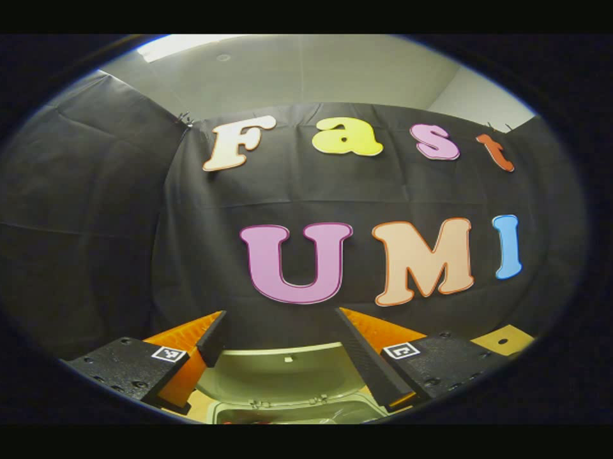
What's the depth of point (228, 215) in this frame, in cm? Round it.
Depth: 60 centimeters.
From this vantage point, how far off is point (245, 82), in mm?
Around 861 millimeters.
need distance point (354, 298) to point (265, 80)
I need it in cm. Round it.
That's roughly 134 centimeters.
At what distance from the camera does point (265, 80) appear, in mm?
Roughly 880 millimeters from the viewpoint.
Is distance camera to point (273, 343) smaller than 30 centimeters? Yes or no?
No.
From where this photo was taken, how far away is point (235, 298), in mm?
Roughly 585 millimeters from the viewpoint.
